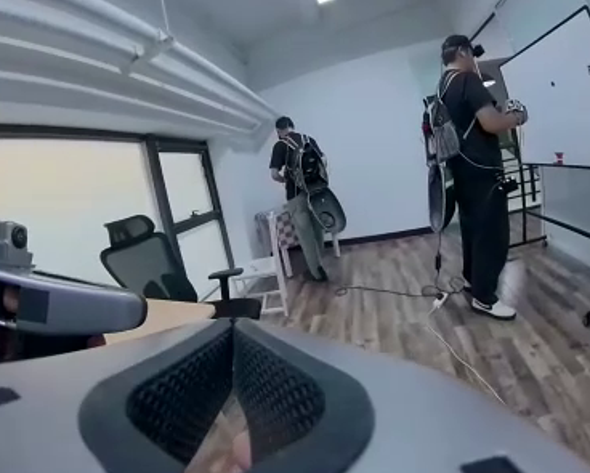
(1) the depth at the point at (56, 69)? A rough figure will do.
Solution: 0.7 m.
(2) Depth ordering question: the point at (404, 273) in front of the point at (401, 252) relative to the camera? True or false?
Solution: True.
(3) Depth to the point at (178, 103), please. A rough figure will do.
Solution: 1.6 m.
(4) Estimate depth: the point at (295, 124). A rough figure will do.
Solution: 3.2 m.
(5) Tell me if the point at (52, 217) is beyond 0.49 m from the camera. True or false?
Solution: True.
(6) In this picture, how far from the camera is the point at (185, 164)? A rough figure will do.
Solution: 2.3 m.
